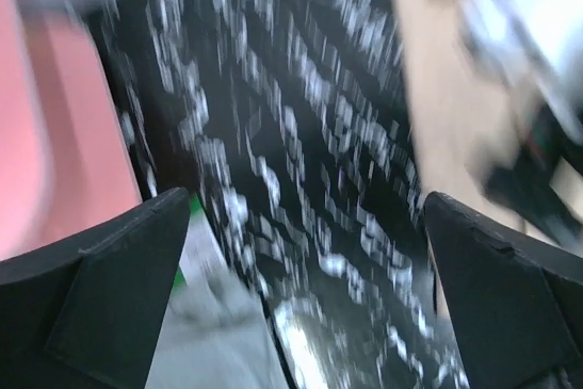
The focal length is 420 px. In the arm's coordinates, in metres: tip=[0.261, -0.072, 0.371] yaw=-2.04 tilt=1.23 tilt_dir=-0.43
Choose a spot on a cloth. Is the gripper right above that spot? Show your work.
Cloth: pixel (216, 352)
Spot straight below the gripper: (345, 274)
Offset right in the picture: about -0.127 m
Offset up in the picture: about -0.079 m
Picture right, in the arm's axes = (cos(yaw), sin(yaw)) = (cos(-2.04), sin(-2.04)) = (-0.452, -0.892)
Picture up, in the arm's axes = (-sin(yaw), cos(yaw)) = (0.892, -0.452)
Move = offset right * picture right + offset up * picture up = -0.127 * (-0.452, -0.892) + (-0.079) * (0.892, -0.452) = (-0.013, 0.149) m
New position = tip + move = (0.261, -0.072) + (-0.013, 0.149) = (0.248, 0.077) m
Length of the move = sqrt((-0.013)^2 + 0.149^2) = 0.150 m
Lined up (within 0.02 m)? 0.150 >= 0.02, so no
